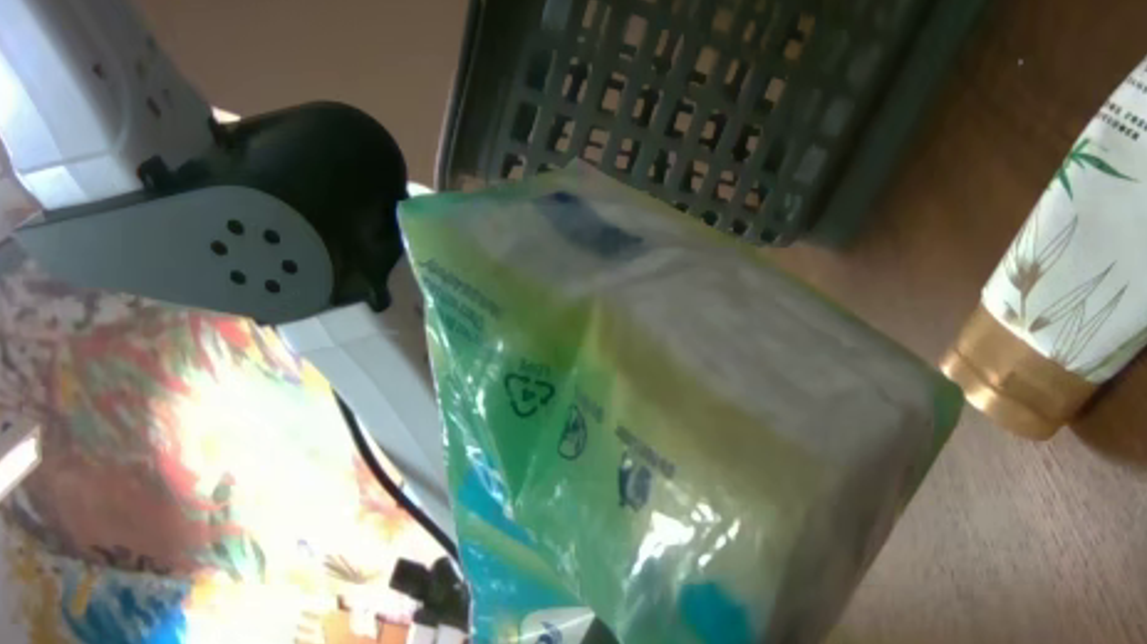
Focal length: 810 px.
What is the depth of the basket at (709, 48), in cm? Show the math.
Physical size ≈ 29.7 cm
Edge pixels: (459, 78), (942, 78)
Size in the image = 942 - 459 = 483 px
Distance from the camera = focal length × physical size / size in the image = 810 × 29.7 / 483 = 49.8 cm
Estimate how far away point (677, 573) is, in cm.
7.3
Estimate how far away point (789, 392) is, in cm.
7.9
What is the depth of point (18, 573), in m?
3.538
